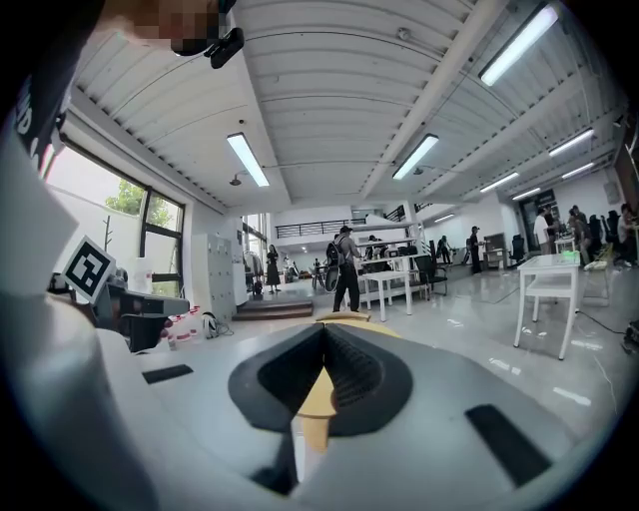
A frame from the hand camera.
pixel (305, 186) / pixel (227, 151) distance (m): 1.86
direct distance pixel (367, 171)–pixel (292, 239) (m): 3.36
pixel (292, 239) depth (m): 5.26
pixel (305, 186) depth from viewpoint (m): 3.39
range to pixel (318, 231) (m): 5.31
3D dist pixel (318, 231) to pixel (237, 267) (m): 2.92
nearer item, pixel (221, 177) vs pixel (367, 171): pixel (221, 177)
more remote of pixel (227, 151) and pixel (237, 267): pixel (237, 267)
